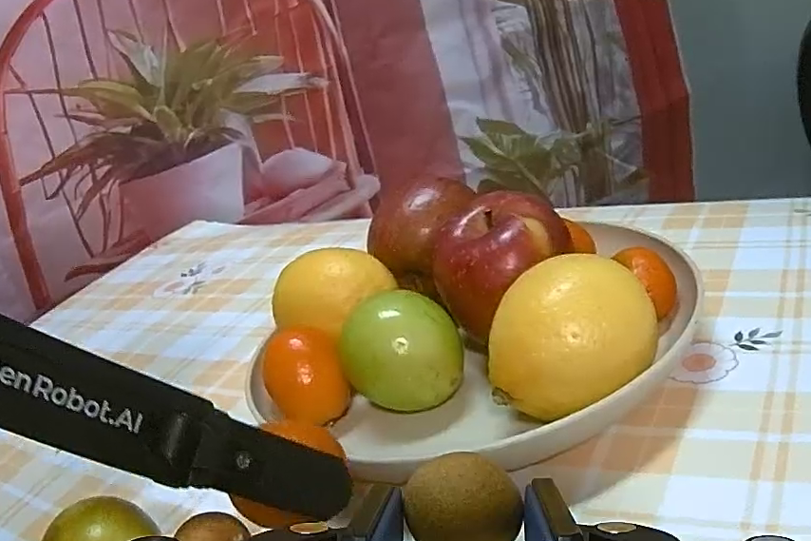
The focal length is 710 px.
Question: Would a robot that picked up the kiwi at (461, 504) and carried it to the bowl at (450, 427) need to move it farther from the camera or closer to the camera?
Answer: farther

Question: If the yellowish fruit at (577, 328) is your reference, is the kiwi up or down in this image?
Answer: down

Question: Assuming the yellowish fruit at (577, 328) stays put, should the bowl at (450, 427) be carried down or up in the picture to reach it?
Answer: up

Question: Going by the photo, to move the yellowish fruit at (577, 328) to where the bowl at (450, 427) is, would you go right or left?
Answer: left

